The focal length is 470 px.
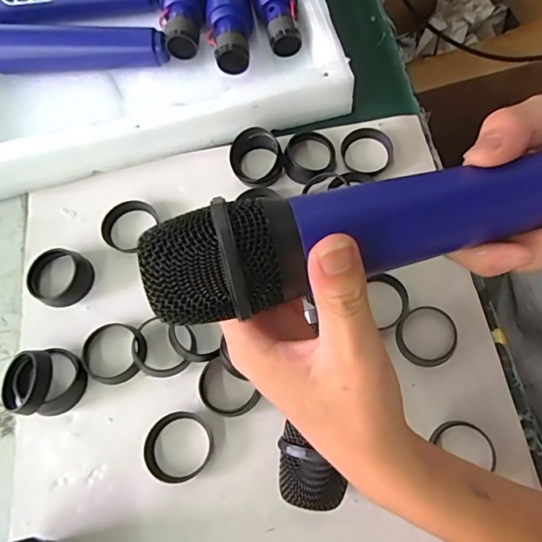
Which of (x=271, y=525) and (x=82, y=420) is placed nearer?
(x=271, y=525)

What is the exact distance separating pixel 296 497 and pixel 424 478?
101mm

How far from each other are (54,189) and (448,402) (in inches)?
14.25

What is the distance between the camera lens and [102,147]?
387 millimetres

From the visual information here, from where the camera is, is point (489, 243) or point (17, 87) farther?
point (17, 87)

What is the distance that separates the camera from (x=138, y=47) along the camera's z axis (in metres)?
0.417

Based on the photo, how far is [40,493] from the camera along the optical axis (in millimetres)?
330

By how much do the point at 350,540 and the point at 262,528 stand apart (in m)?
0.057

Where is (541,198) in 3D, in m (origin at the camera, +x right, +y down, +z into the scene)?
(0.121, -0.032, 0.194)

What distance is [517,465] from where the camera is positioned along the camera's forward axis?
11.64 inches

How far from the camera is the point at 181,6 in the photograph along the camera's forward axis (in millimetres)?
417

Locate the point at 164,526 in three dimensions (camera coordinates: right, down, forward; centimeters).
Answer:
(-6.7, 16.5, 31.4)

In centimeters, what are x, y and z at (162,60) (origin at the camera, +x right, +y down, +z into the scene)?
(-9.3, -18.8, 42.6)

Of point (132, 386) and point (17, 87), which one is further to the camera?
point (17, 87)

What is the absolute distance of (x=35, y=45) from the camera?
425 millimetres

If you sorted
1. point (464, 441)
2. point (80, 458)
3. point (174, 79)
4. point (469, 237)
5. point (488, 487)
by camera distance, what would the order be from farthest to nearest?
point (174, 79), point (80, 458), point (464, 441), point (488, 487), point (469, 237)

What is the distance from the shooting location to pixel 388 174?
0.390 metres

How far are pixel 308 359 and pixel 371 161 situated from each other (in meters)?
0.245

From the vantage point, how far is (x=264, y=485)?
311 mm

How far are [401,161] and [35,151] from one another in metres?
0.293

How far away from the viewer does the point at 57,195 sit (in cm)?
41.7

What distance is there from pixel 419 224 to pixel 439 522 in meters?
0.135

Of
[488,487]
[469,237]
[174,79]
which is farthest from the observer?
[174,79]
